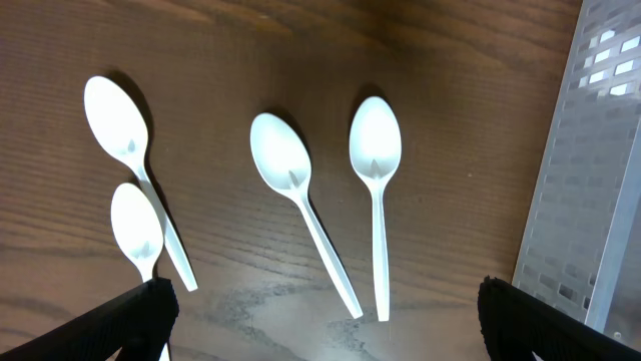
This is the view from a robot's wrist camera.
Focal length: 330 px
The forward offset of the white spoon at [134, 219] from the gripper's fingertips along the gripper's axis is 129 mm.
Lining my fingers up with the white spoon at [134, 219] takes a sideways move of 137 mm left.
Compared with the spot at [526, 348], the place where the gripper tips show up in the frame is higher.
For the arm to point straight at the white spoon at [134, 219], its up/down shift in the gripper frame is 57 mm down.
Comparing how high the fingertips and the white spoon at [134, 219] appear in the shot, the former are lower.
